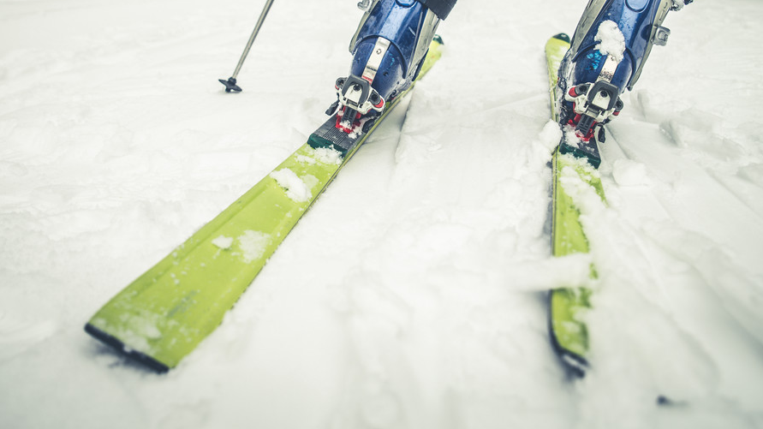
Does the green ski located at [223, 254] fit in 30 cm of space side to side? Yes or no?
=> yes
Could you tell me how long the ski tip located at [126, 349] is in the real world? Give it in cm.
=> approximately 11 cm
